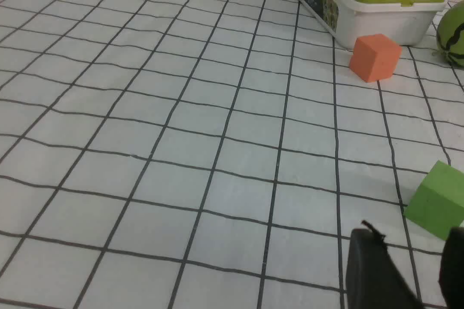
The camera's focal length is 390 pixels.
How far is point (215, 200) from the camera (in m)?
0.28
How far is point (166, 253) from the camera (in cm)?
24.0
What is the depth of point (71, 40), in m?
0.41
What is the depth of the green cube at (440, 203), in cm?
27.5
